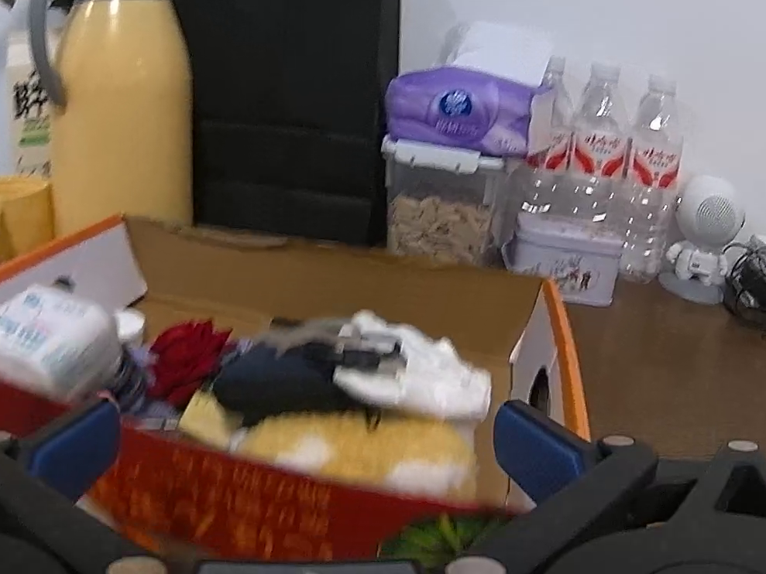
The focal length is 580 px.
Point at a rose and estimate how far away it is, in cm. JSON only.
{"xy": [189, 350], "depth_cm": 31.1}
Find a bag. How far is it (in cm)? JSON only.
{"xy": [292, 21], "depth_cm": 52.6}
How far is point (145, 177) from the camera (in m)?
0.491
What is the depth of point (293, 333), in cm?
25.7
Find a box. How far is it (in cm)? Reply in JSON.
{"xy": [580, 255], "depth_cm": 48.7}
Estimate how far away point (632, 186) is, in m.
0.525
